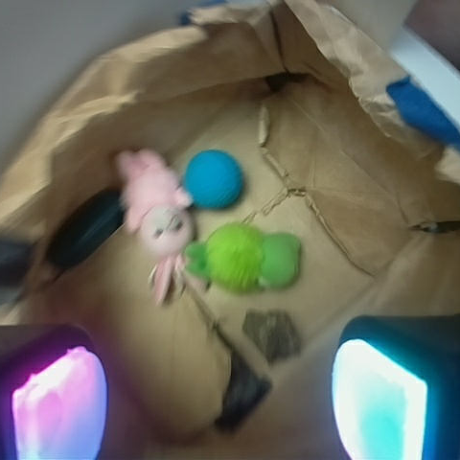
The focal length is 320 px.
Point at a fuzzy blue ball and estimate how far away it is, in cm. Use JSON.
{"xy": [215, 176], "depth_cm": 21.1}
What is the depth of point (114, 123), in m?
0.198
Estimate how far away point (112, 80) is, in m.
0.168
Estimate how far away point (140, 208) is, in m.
0.220
